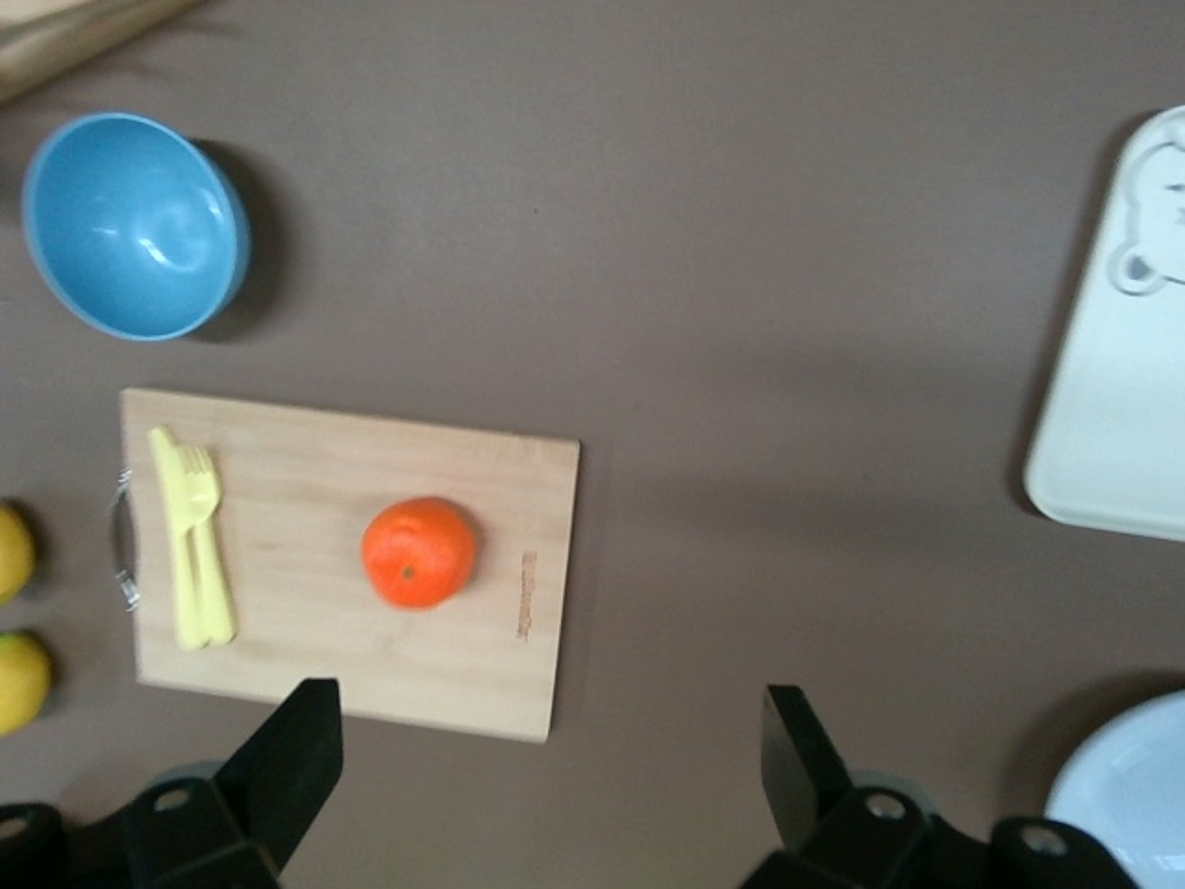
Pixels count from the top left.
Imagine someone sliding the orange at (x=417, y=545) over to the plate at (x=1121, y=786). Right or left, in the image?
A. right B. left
A.
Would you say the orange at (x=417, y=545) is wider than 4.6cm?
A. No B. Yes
B.
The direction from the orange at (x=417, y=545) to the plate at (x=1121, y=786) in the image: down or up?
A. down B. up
A.
